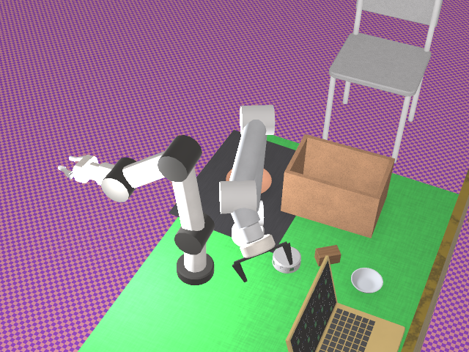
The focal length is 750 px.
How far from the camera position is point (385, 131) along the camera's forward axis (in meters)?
4.127

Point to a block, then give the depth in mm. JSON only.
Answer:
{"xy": [330, 251], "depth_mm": 2256}

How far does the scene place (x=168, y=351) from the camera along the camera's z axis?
2.034 meters

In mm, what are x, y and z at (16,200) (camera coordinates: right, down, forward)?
(-1062, 120, 3673)

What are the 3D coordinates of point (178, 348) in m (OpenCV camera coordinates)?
(-0.152, 0.467, 2.041)

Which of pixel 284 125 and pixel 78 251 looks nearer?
pixel 78 251

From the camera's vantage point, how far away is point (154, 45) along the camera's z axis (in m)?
4.692

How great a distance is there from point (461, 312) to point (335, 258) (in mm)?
1236

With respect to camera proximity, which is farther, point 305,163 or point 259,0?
point 259,0

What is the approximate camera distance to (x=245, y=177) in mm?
1786

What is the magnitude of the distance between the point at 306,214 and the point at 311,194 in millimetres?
90

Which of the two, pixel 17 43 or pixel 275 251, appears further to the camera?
pixel 17 43

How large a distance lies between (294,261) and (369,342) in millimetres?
328

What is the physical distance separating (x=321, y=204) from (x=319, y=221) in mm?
75

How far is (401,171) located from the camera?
3.893 meters

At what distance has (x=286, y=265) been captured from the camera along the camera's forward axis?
2221mm

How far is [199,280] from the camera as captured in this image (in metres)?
2.184

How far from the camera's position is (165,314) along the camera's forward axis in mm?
2124
